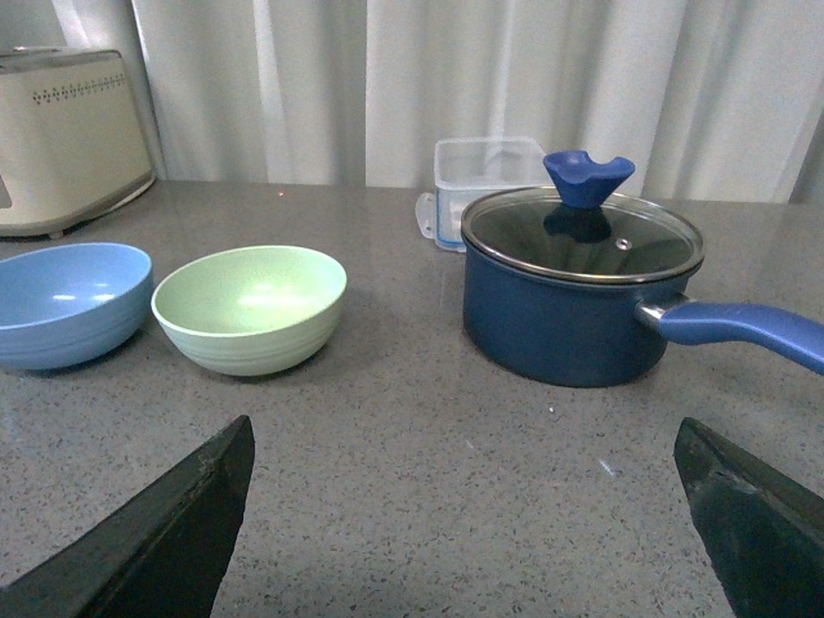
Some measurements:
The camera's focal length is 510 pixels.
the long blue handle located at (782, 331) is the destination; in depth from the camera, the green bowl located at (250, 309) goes closer
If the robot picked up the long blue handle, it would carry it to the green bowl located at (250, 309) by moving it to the left in the frame.
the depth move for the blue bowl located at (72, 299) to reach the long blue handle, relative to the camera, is closer
